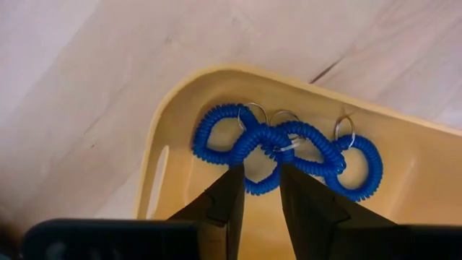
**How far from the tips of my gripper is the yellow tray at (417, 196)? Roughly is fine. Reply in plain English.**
Straight-line range from the fingertips to the yellow tray: 158 millimeters.

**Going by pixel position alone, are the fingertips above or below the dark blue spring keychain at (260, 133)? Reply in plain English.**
In the image, the fingertips are below the dark blue spring keychain at (260, 133).

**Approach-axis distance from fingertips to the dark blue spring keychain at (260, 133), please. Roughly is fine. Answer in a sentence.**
The approach-axis offset between the TCP and the dark blue spring keychain is 60 millimeters.

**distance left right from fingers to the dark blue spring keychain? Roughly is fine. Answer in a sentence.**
With respect to the gripper tips, the lateral displacement of the dark blue spring keychain is 10 millimeters right.

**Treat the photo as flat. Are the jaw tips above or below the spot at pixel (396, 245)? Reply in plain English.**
The jaw tips appear above the spot at pixel (396, 245) in the photo.

